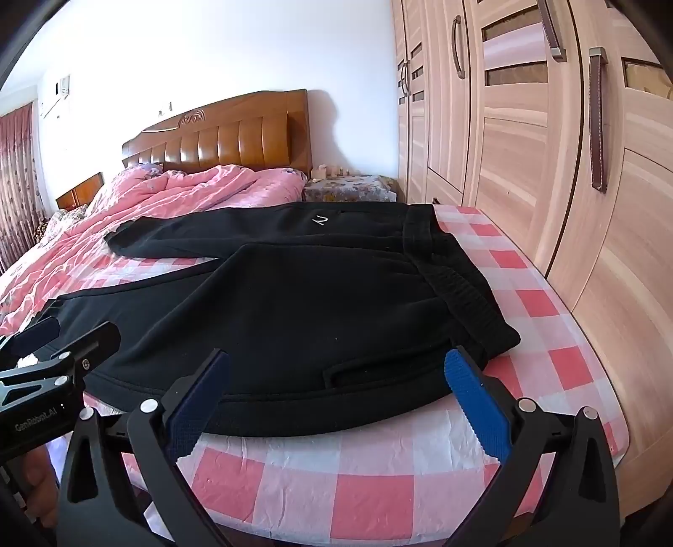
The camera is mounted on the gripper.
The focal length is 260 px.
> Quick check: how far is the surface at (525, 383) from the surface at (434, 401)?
Roughly 4.3 inches.
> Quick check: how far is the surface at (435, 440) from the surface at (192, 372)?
Roughly 9.8 inches.
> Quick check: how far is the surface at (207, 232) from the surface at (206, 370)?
Roughly 19.4 inches.
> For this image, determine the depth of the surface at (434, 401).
The camera is 8.3 inches from the surface at (434, 401).
